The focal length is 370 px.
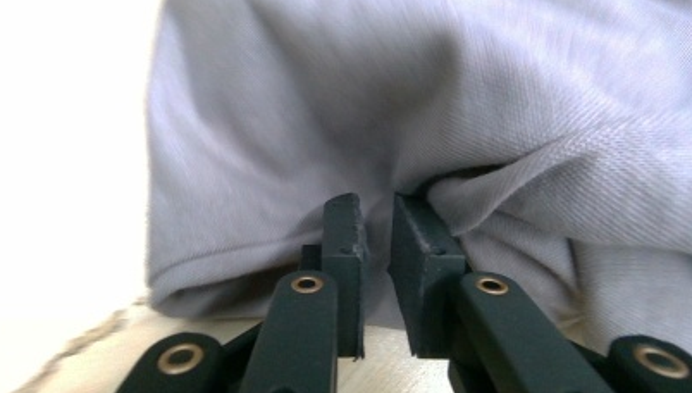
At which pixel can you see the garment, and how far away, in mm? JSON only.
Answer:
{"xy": [458, 104], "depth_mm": 83}

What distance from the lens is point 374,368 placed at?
4.42 inches

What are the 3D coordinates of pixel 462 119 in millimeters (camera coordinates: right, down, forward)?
(26, -17, 83)

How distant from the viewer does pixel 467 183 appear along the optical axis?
8.9 centimetres

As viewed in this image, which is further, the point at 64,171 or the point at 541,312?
the point at 64,171

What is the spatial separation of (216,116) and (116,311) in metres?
0.066

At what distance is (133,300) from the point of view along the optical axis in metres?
0.111

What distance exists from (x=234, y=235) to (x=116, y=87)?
85 millimetres

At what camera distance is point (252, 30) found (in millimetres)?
97

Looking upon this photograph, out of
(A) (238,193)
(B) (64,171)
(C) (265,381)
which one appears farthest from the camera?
(B) (64,171)

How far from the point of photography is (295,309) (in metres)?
0.064

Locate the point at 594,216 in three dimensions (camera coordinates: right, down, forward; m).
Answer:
(0.051, 0.004, 0.076)

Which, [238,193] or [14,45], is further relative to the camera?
[14,45]

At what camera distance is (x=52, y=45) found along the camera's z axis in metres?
0.140

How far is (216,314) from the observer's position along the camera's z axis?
0.307 feet

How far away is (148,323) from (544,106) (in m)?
0.115

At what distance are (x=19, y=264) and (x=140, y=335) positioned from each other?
44 mm

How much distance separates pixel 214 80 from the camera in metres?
0.103
